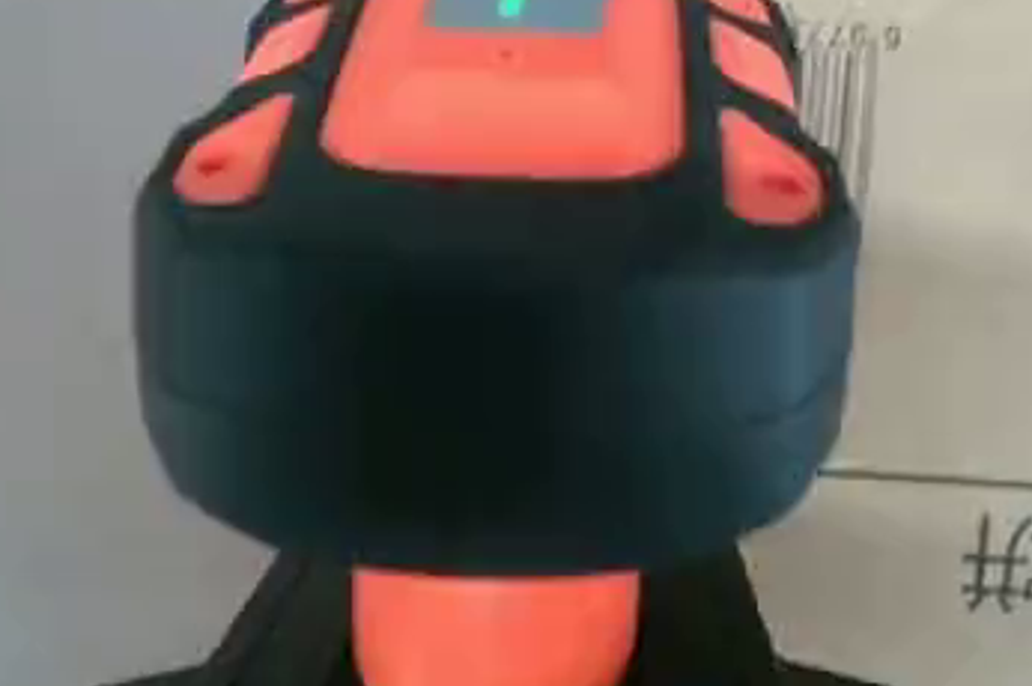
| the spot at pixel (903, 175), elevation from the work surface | 230 millimetres. |
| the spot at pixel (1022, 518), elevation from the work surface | 231 millimetres. |
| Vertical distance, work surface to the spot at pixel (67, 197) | 0 millimetres. |
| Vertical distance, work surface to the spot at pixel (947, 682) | 231 millimetres. |
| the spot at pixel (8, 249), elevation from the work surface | 0 millimetres. |
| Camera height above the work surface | 439 millimetres. |
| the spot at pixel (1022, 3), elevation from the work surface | 229 millimetres. |
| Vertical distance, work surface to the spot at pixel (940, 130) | 230 millimetres. |
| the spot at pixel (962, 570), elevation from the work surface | 231 millimetres. |
